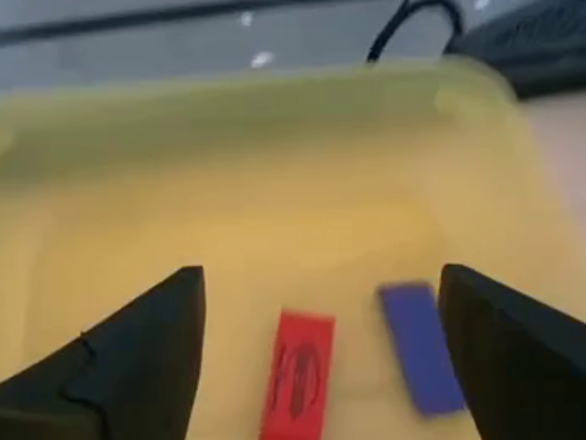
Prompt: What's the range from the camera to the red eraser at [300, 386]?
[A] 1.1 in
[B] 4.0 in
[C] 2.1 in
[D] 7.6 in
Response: D

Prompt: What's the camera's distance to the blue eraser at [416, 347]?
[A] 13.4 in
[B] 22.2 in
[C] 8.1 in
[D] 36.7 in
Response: C

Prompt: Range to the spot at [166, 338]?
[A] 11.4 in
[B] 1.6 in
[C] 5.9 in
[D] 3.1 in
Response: D

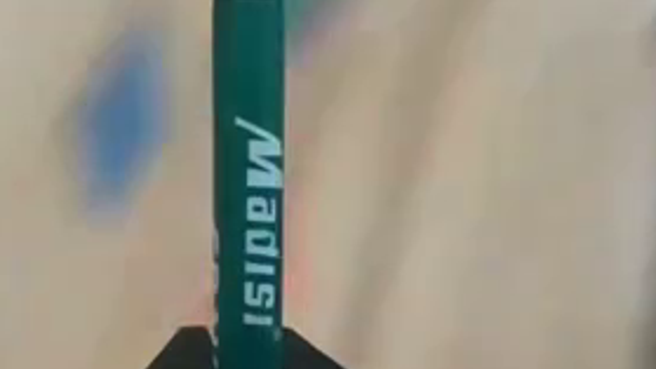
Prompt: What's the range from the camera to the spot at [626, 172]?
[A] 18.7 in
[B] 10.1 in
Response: A

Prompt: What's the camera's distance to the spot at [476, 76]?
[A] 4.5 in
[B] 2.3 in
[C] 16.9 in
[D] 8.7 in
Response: C

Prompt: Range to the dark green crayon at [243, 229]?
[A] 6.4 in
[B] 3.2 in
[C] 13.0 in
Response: B

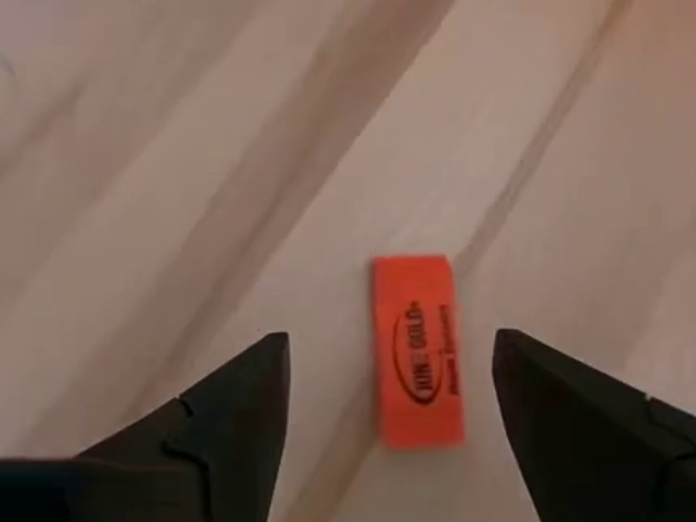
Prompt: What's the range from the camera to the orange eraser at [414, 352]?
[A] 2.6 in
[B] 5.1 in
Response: B

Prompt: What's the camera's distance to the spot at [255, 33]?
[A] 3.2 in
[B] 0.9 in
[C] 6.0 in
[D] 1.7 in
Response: C

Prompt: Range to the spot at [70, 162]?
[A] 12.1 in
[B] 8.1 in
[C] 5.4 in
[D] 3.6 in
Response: C

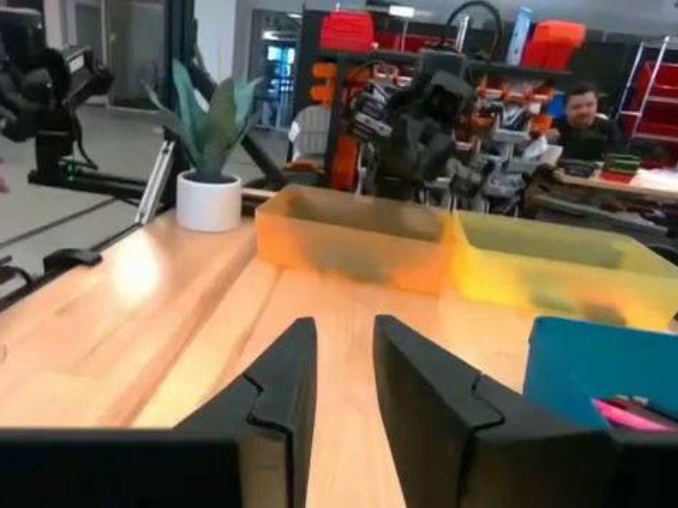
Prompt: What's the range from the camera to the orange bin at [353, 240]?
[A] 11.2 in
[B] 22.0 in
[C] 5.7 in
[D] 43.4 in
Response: B

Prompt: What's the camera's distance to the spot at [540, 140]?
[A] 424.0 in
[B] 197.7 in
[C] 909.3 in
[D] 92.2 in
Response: D

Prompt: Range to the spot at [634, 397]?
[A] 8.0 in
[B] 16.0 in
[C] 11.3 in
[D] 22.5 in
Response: B

